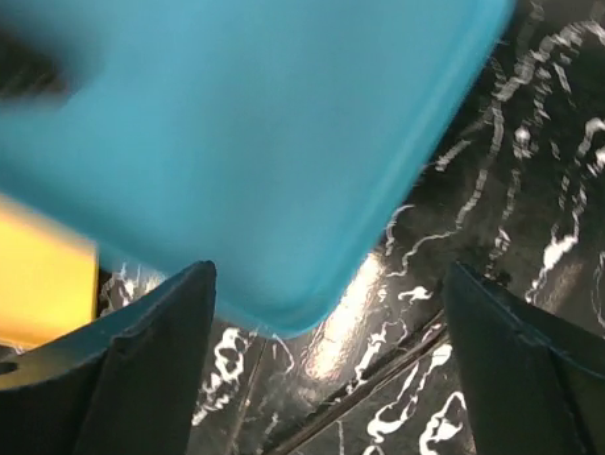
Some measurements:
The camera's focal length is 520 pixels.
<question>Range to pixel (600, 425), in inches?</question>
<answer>2.4 inches</answer>
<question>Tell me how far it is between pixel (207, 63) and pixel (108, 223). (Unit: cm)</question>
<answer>6.2 centimeters</answer>
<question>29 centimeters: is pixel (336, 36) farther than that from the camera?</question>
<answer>no</answer>
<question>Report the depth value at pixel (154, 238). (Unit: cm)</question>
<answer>17.8 centimeters</answer>
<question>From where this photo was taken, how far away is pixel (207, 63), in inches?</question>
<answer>6.9 inches</answer>
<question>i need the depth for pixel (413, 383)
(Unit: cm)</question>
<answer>38.6 centimeters</answer>
